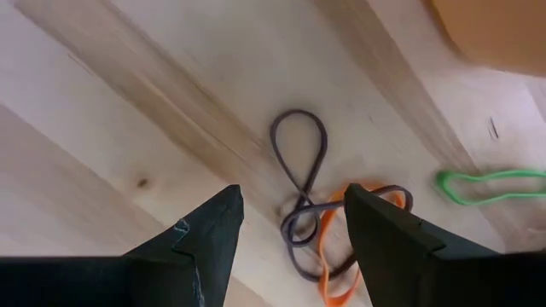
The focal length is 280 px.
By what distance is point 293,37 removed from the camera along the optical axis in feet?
0.381

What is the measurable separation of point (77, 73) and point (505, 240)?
241 mm

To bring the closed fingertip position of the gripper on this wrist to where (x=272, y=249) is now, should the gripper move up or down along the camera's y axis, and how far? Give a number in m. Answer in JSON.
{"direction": "down", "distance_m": 0.032}

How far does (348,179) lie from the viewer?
13.8 cm

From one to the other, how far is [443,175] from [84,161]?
0.172 metres

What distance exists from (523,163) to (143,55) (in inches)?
7.94

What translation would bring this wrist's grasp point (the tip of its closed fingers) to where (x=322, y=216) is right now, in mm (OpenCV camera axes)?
(15, 14, 30)

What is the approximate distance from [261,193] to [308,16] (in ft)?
0.263

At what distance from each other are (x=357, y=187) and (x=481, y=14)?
78 mm

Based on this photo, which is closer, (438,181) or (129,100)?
(129,100)

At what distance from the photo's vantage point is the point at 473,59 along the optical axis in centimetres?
12.7

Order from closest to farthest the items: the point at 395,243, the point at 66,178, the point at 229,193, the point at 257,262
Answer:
the point at 395,243 < the point at 229,193 < the point at 66,178 < the point at 257,262

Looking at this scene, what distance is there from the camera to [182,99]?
115mm

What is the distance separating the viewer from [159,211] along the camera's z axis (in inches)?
4.97

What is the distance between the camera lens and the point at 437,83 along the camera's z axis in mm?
133

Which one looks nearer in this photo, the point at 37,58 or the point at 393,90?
the point at 37,58

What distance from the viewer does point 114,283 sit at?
0.112ft

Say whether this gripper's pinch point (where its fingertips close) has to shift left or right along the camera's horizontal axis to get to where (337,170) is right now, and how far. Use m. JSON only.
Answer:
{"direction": "right", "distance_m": 0.021}

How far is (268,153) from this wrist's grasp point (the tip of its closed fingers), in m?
0.028

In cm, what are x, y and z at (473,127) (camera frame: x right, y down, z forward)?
(10.5, -1.2, 14.3)

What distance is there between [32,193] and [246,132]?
0.092 m

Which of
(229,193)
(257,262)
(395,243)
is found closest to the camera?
(395,243)

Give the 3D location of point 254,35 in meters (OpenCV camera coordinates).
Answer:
(-0.007, -0.047, 0.113)

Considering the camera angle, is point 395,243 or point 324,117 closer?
point 395,243

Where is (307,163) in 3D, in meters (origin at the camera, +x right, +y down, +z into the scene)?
(0.017, 0.006, 0.132)

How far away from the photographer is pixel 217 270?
2.88 inches

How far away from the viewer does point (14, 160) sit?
11.0 cm
